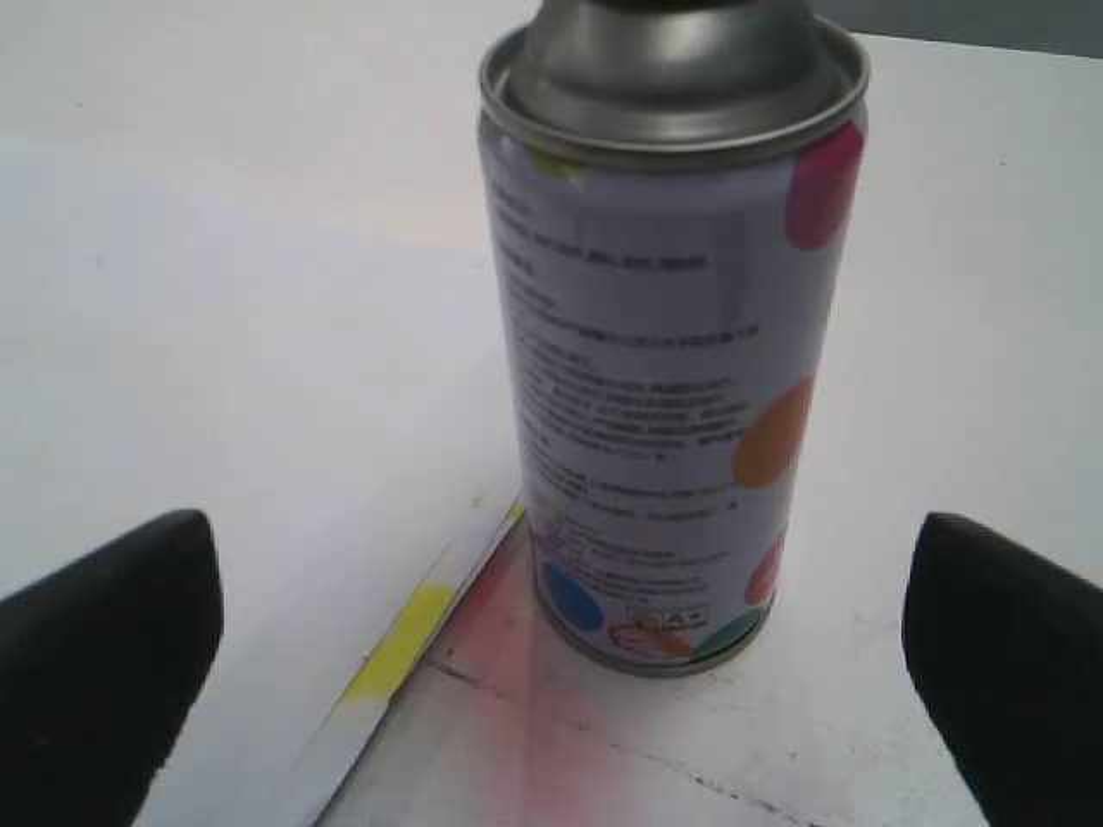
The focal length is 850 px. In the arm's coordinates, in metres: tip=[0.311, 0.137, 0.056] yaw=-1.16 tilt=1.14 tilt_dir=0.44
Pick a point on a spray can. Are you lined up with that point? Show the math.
Spray can: pixel (664, 329)
Spot straight below the gripper: (575, 809)
Offset right in the picture ≈ 0.016 m
Offset up in the picture ≈ 0.032 m
Picture right, in the arm's axes = (cos(yaw), sin(yaw)) = (cos(-1.16), sin(-1.16)) = (0.399, -0.917)
Picture up, in the arm's axes = (-sin(yaw), cos(yaw)) = (0.917, 0.399)
Move = offset right × picture right + offset up × picture up = 0.016 × (0.399, -0.917) + 0.032 × (0.917, 0.399) = (0.036, -0.002) m
Target = tip + move = (0.311, 0.137) + (0.036, -0.002) = (0.347, 0.135) m
Length of the move = √(0.036² + (-0.002)²) = 0.036 m
Lined up (within 0.02 m)? 0.036 ≥ 0.02, so no
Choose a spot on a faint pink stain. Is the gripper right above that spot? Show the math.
Faint pink stain: pixel (569, 726)
Spot straight below the gripper: (575, 809)
Offset right in the picture ≈ 0.000 m
Offset up in the picture ≈ 0.017 m
Picture right, in the arm's axes = (cos(yaw), sin(yaw)) = (cos(-1.16), sin(-1.16)) = (0.399, -0.917)
Picture up, in the arm's axes = (-sin(yaw), cos(yaw)) = (0.917, 0.399)
Move = offset right × picture right + offset up × picture up = 0.000 × (0.399, -0.917) + 0.017 × (0.917, 0.399) = (0.016, 0.007) m
Target = tip + move = (0.311, 0.137) + (0.016, 0.007) = (0.327, 0.144) m
Length of the move = √(0.016² + 0.007²) = 0.017 m
Lined up (within 0.02 m)? 0.017 < 0.02, so yes
